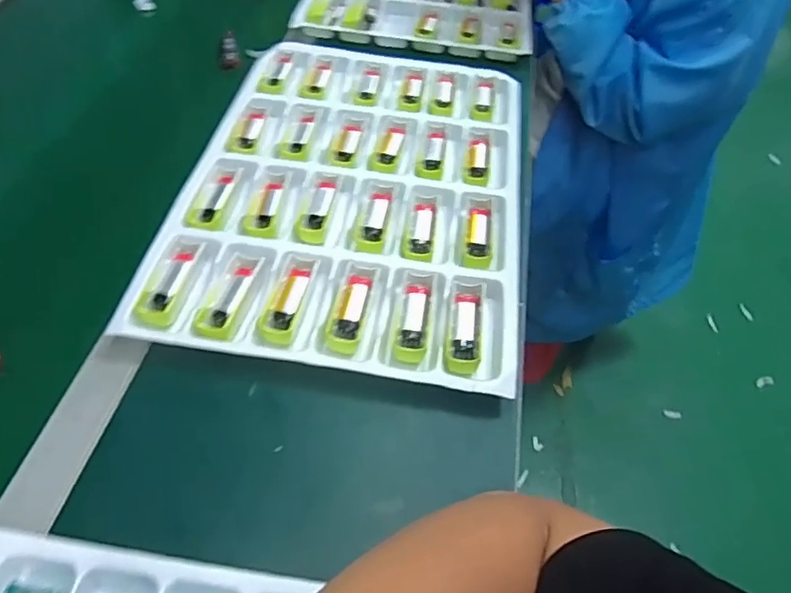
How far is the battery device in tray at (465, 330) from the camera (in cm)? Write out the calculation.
Endpoints: (464, 285), (461, 376)
Physical size ≈ 7.5 cm
Size in pixels = √((464 - 461)² + (376 - 285)²) = 91 px
Focal length ≈ 570 px
Depth = focal length · physical size / size in pixels = 570 · 7.5 / 91 = 47.0 cm
